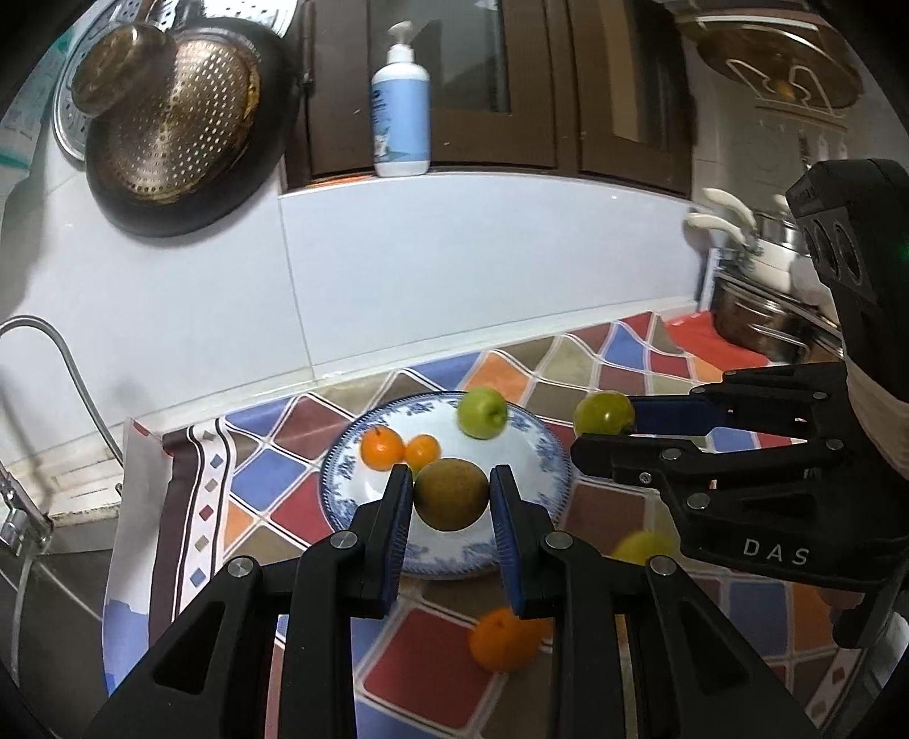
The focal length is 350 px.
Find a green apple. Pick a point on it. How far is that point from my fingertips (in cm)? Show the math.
Where the fingertips would meet: at (449, 477), depth ≈ 13.1 cm
Green apple: at (481, 409), depth ≈ 31.9 cm
Ahead = object depth - fingertip depth = 31.9 - 13.1 = 18.8 cm
Right of the fingertips ≈ 2.9 cm
Down from the fingertips ≈ -1.4 cm
Straight-line distance = √(ahead² + right² + down²) = √(18.8² + 2.9² + (-1.4)²) = 19.1 cm
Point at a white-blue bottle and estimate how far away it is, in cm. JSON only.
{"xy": [408, 88], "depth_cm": 25.2}
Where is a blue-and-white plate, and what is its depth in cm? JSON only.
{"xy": [538, 460], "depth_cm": 30.2}
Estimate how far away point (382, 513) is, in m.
0.091
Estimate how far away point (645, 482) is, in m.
0.106
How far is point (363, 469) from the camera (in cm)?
30.3
